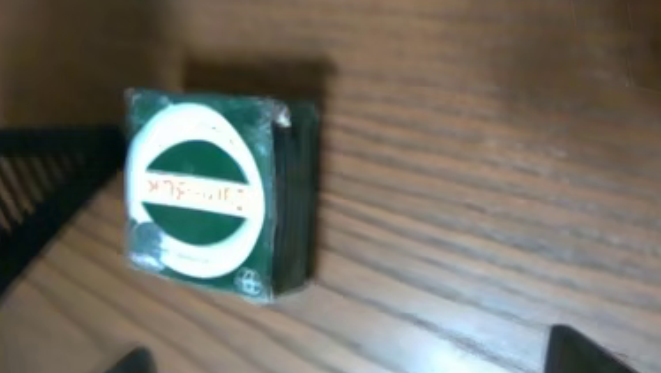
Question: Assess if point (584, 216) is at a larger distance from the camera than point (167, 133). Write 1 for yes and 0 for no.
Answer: 0

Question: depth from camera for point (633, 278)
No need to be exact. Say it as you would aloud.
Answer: fifteen centimetres

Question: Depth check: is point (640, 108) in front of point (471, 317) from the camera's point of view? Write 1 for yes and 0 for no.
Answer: 1

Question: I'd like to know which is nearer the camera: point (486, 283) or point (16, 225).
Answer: point (486, 283)

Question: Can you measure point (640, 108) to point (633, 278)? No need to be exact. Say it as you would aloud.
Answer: four centimetres

